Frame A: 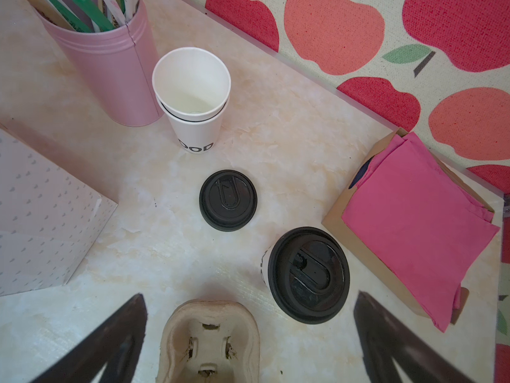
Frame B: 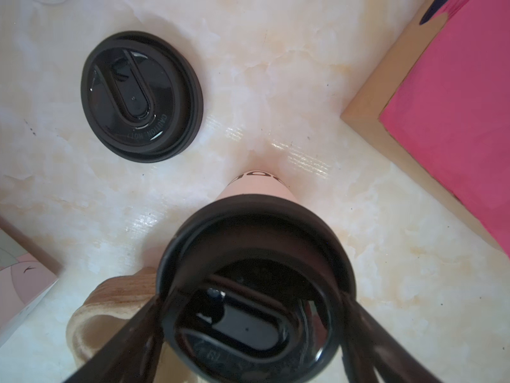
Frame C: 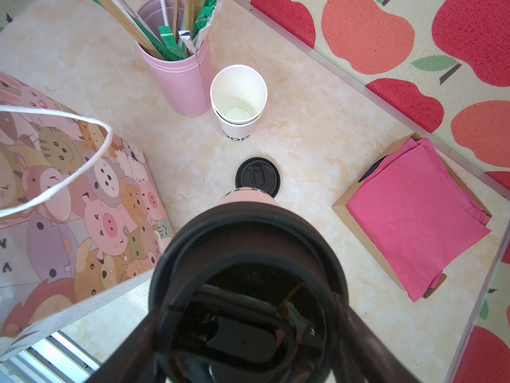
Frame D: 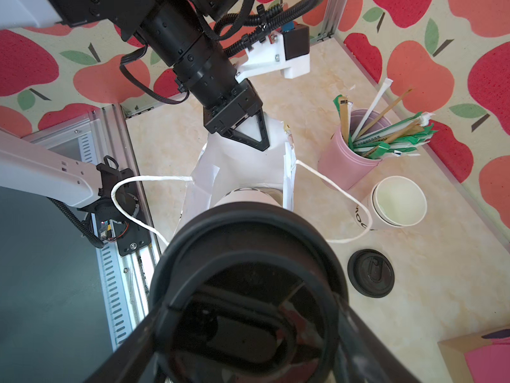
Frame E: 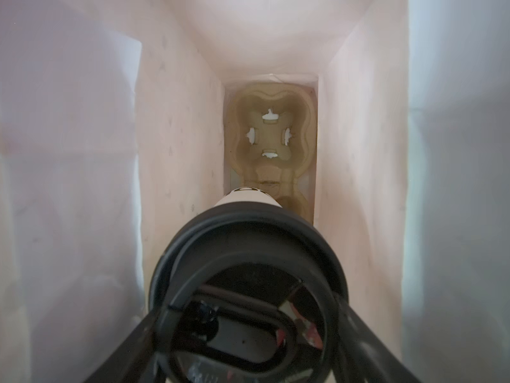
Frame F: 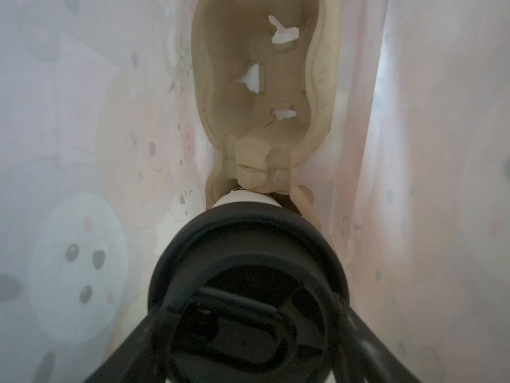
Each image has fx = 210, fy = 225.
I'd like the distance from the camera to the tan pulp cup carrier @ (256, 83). 0.169 m
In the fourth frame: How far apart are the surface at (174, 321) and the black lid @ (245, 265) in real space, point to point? 0.030 m
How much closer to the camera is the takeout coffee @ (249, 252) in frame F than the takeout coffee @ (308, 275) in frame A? 0.143 m
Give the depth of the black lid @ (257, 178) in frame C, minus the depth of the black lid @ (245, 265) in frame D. 0.337 m
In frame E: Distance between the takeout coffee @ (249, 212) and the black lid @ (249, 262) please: 0.018 m
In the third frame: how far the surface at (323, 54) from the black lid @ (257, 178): 0.340 m
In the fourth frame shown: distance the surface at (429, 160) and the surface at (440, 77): 0.186 m
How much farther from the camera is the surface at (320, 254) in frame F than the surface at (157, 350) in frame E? 0.022 m
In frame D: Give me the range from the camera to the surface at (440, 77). 0.501 m
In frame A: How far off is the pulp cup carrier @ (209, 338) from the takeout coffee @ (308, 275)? 0.152 m
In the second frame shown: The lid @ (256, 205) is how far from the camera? 0.083 m
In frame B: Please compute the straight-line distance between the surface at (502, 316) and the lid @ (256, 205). 0.335 m
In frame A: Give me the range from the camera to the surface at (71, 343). 0.263 m
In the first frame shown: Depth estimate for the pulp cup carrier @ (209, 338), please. 0.269 m
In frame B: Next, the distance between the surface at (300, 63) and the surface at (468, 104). 0.111 m
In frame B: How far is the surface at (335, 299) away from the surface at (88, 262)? 0.249 m
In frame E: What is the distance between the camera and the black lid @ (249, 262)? 0.073 m
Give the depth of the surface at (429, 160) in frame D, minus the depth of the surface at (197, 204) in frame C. 0.132 m
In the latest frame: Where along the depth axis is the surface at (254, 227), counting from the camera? 0.084 m
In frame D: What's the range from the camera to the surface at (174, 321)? 0.074 m
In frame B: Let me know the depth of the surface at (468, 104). 0.132 m
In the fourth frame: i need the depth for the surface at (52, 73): 0.483 m
